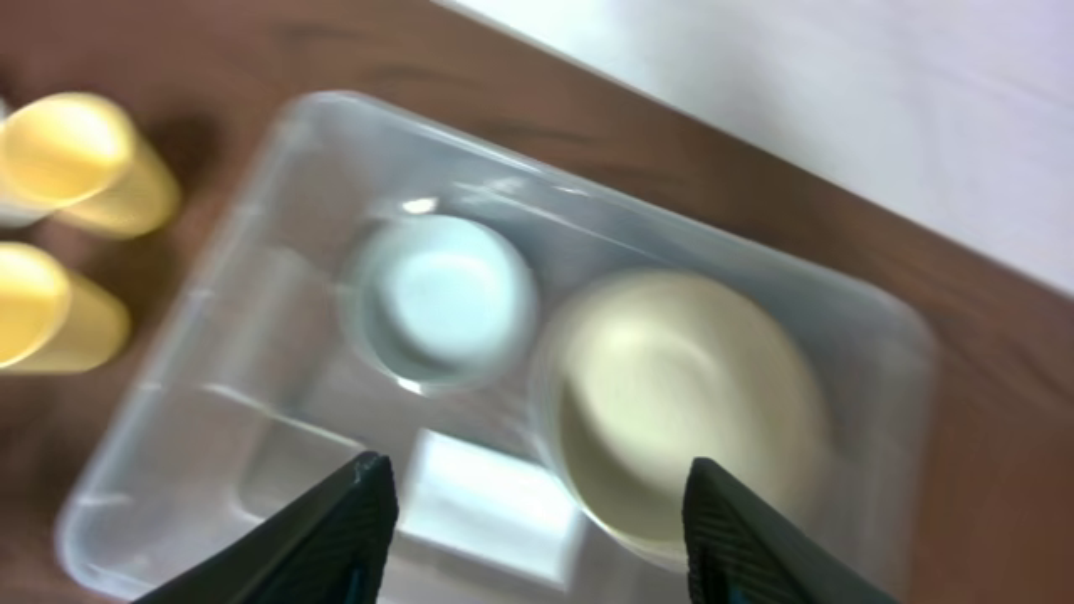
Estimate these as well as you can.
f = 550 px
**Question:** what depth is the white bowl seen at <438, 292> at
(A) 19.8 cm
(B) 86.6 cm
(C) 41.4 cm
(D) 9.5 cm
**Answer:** C

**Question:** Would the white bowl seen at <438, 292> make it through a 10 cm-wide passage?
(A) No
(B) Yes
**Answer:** A

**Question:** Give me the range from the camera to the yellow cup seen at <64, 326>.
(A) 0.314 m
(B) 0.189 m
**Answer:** A

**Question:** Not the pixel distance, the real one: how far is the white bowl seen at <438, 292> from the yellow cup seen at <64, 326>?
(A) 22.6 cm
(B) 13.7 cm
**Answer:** A

